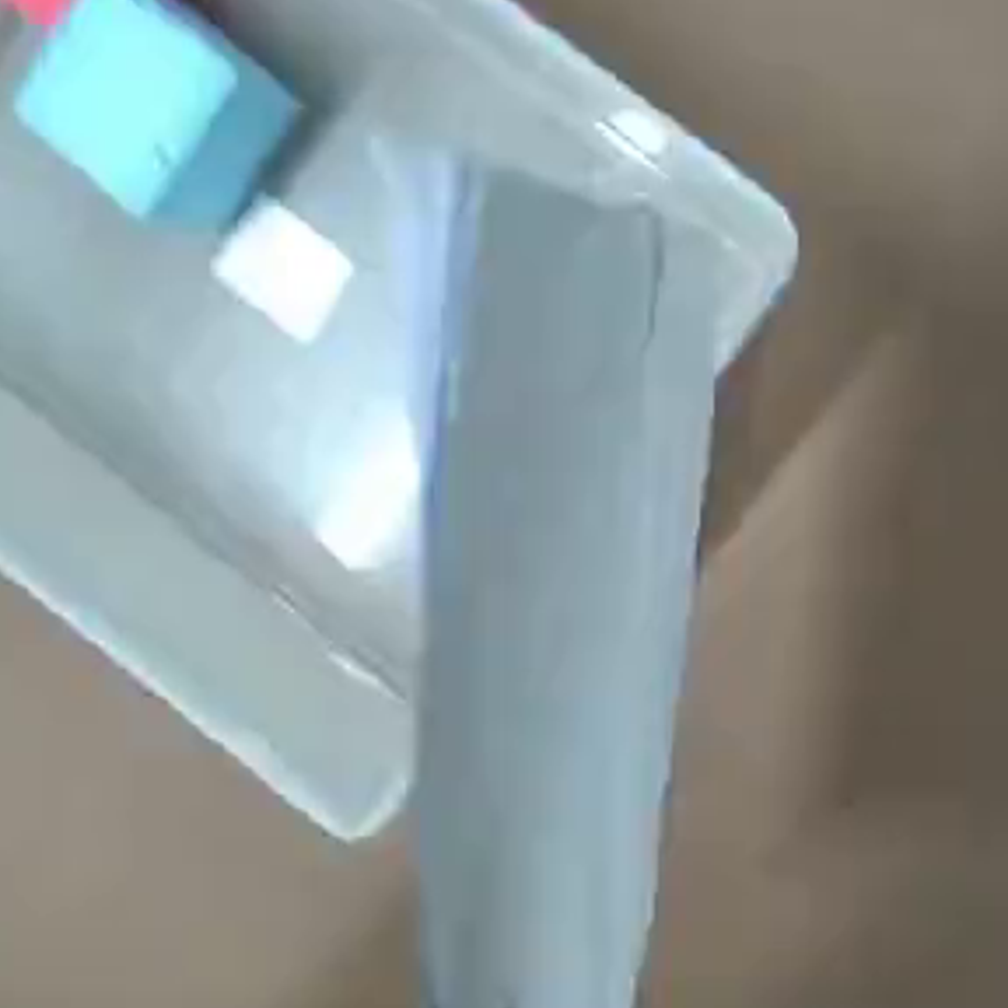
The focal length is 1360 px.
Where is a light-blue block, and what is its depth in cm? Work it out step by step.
Position in the image: (141, 96)
Edge pixels: (104, 187), (209, 22)
Span in pixels = √((209 − 104)² + (187 − 22)²) = 196 px
True span ≈ 6.5 cm
Depth = focal length × true span ÷ span in pixels = 1360 × 6.5 ÷ 196 = 45.1 cm
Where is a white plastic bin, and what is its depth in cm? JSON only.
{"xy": [190, 474], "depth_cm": 53.6}
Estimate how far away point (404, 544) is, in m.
0.527
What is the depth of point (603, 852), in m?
0.221
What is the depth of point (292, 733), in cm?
47.3
